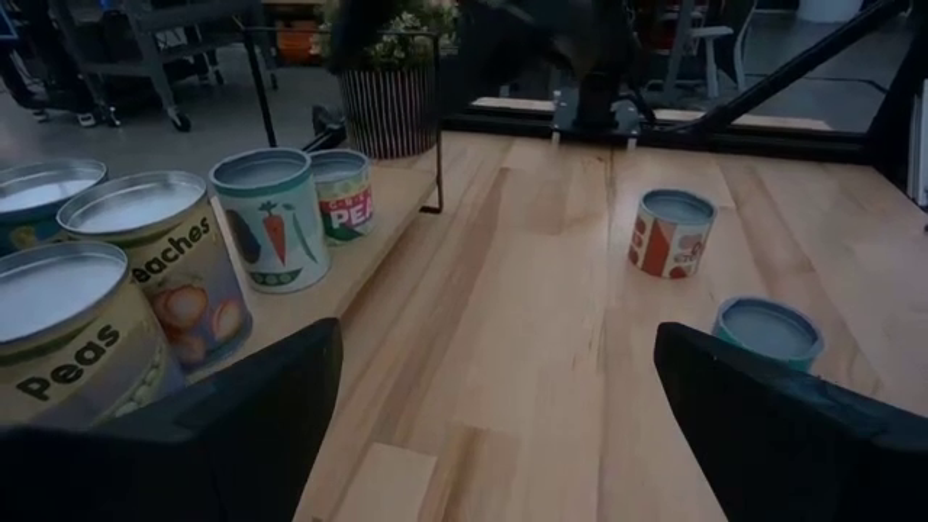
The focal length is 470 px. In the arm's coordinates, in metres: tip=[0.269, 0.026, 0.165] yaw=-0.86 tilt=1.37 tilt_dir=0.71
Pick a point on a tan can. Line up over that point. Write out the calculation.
Tan can: pixel (89, 367)
Where the gripper would land: below the image
Error right in the image ≈ -0.155 m
Error up in the image ≈ 0.048 m
Image right, in the arm's axes = (cos(yaw), sin(yaw)) = (cos(-0.86), sin(-0.86)) = (0.652, -0.758)
Image up, in the arm's axes = (-sin(yaw), cos(yaw)) = (0.758, 0.652)
Move = error right * image right + error up * image up = -0.155 * (0.652, -0.758) + 0.048 * (0.758, 0.652) = (-0.065, 0.149) m
New position = tip + move = (0.269, 0.026) + (-0.065, 0.149) = (0.204, 0.175) m
Length of the move = sqrt((-0.065)^2 + 0.149^2) = 0.163 m
Lined up already (within 0.02 m)? 0.163 >= 0.02, so no
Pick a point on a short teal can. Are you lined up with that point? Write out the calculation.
Short teal can: pixel (761, 325)
Where the gripper would land: below the image
Error right in the image ≈ 0.201 m
Error up in the image ≈ 0.178 m
Image right, in the arm's axes = (cos(yaw), sin(yaw)) = (cos(-0.86), sin(-0.86)) = (0.652, -0.758)
Image up, in the arm's axes = (-sin(yaw), cos(yaw)) = (0.758, 0.652)
Move = error right * image right + error up * image up = 0.201 * (0.652, -0.758) + 0.178 * (0.758, 0.652) = (0.266, -0.036) m
New position = tip + move = (0.269, 0.026) + (0.266, -0.036) = (0.535, -0.010) m
Length of the move = sqrt(0.266^2 + (-0.036)^2) = 0.268 m
Lined up (within 0.02 m)? 0.268 >= 0.02, so no
